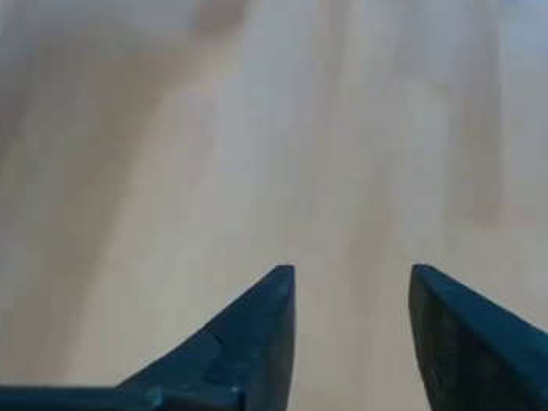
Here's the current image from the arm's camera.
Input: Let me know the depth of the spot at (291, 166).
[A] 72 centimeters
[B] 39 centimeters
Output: [B] 39 centimeters
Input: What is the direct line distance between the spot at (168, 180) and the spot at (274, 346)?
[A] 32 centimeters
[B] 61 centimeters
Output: [A] 32 centimeters
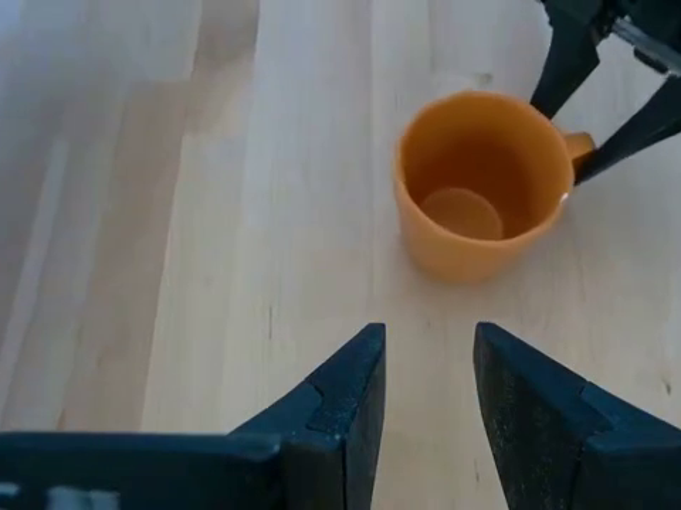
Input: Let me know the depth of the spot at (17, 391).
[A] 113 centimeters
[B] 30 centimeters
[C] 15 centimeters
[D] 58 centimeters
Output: [B] 30 centimeters
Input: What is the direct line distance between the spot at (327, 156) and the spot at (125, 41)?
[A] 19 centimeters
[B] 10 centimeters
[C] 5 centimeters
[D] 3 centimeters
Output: [A] 19 centimeters
